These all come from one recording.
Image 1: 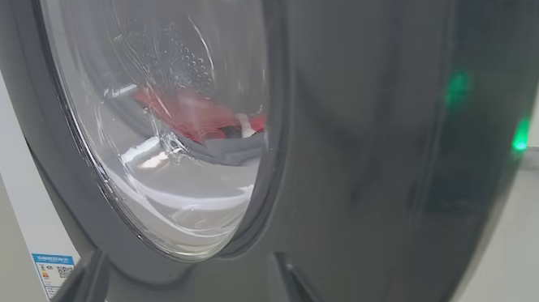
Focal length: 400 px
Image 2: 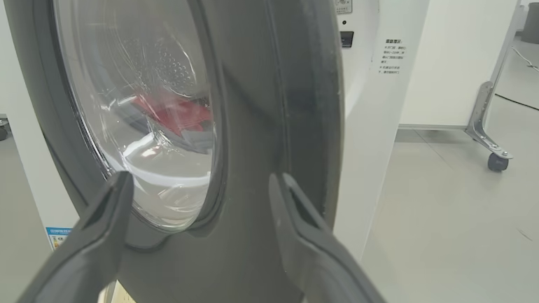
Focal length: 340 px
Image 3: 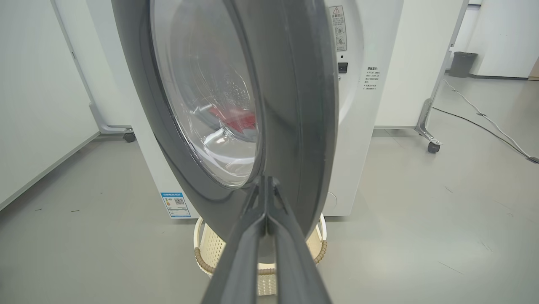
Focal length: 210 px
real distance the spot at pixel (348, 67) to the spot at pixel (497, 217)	75.7 centimeters.
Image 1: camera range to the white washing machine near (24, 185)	48.5 centimeters.
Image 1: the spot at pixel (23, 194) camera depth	49.0 centimeters.
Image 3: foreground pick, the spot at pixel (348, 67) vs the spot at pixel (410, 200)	The spot at pixel (348, 67).
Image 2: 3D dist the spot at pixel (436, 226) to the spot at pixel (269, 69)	88.6 centimeters.
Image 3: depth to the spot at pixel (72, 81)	96.3 centimeters.
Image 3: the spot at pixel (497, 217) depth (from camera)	65.8 centimeters.
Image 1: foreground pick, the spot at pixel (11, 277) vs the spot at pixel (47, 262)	The spot at pixel (47, 262).
